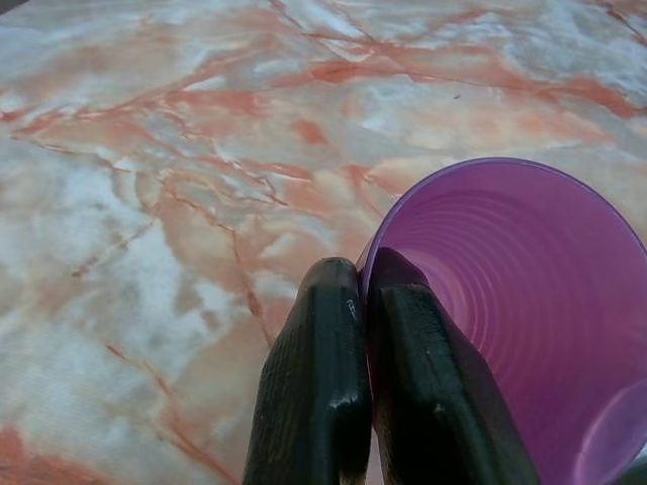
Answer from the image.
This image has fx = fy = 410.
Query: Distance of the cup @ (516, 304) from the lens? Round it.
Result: 13 centimetres
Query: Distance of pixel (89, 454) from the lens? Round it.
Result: 15 centimetres
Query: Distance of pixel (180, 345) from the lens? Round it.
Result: 18 centimetres
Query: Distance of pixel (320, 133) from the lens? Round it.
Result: 28 centimetres
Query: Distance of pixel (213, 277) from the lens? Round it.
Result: 20 centimetres
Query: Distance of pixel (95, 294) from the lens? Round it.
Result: 19 centimetres
